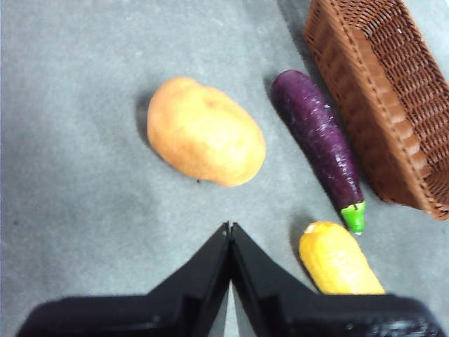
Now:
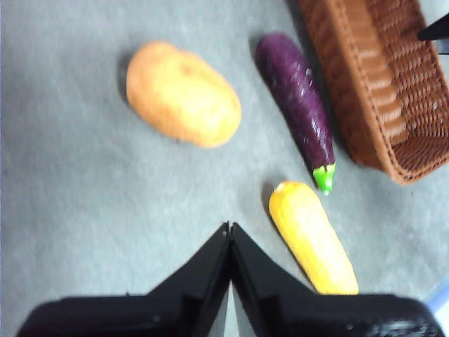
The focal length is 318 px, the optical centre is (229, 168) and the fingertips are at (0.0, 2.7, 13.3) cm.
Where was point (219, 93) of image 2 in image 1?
[244, 126]
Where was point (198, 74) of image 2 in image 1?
[222, 107]
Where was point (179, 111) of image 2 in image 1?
[203, 146]
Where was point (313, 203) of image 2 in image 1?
[350, 245]
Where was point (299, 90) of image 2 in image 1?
[320, 125]
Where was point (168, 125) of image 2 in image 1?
[190, 163]
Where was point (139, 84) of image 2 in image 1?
[161, 119]
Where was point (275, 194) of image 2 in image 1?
[305, 237]
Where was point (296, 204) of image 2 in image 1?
[331, 247]
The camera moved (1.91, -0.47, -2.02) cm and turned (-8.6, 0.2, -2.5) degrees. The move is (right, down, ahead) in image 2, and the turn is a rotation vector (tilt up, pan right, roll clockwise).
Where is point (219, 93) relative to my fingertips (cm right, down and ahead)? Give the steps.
In image 1: (244, 126)
Lens distortion: small
Corrected for the turn = (244, 126) rotated by (8.6, -0.2, 2.5) degrees = (246, 77)
Disparity in x = 246 - 219 = 27 px
Pixels from centre = 246 - 229 = 17 px
Depth = (focal length * move right - pixels from centre * move ahead) / disparity = (318 * 1.91 - 17 * (-2.02)) / 27 = (607.38 - (-34.34)) / 27 = 641.72 / 27 = 23.8 cm
Right of the camera = (x - centre x) * depth / focal length = (219 - 229) * 23.8 / 318 = -0.7 cm
Down from the camera = (y - centre y) * depth / focal length = (93 - 168) * 23.8 / 318 = -5.6 cm
Offset = (right, down, depth) - fingertips = (-0.7, -5.6, 23.8) - (0.0, 2.7, 13.3) = (-0.7, -8.3, 10.5) cm
Between the fingers? no
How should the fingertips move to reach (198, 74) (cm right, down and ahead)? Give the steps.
In image 1: (222, 107)
Lens distortion: small
Corrected for the turn = (222, 107) rotated by (8.6, -0.2, 2.5) degrees = (224, 55)
Disparity in x = 224 - 198 = 26 px
Pixels from centre = 224 - 229 = -5 px
Depth = (focal length * move right - pixels from centre * move ahead) / disparity = (318 * 1.91 - (-5) * (-2.02)) / 26 = (607.38 - 10.1) / 26 = 597.28 / 26 = 23.0 cm
Right of the camera = (x - centre x) * depth / focal length = (198 - 229) * 23.0 / 318 = -2.2 cm
Down from the camera = (y - centre y) * depth / focal length = (74 - 168) * 23.0 / 318 = -6.8 cm
Offset = (right, down, depth) - fingertips = (-2.2, -6.8, 23.0) - (0.0, 2.7, 13.3) = (-2.2, -9.5, 9.7) cm
Between the fingers? no
